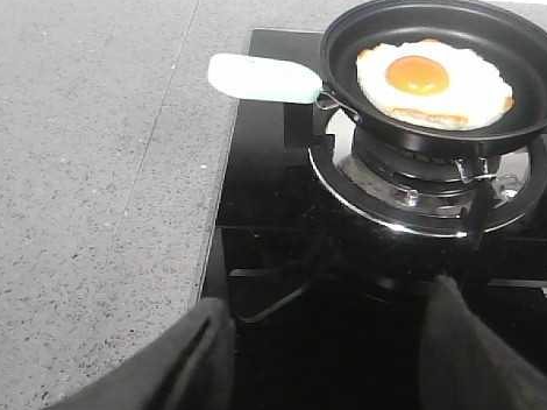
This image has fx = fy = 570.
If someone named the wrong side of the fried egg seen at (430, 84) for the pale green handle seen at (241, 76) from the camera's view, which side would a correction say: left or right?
Left.
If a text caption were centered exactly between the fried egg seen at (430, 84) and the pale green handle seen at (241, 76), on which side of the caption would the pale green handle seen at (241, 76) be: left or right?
Left.
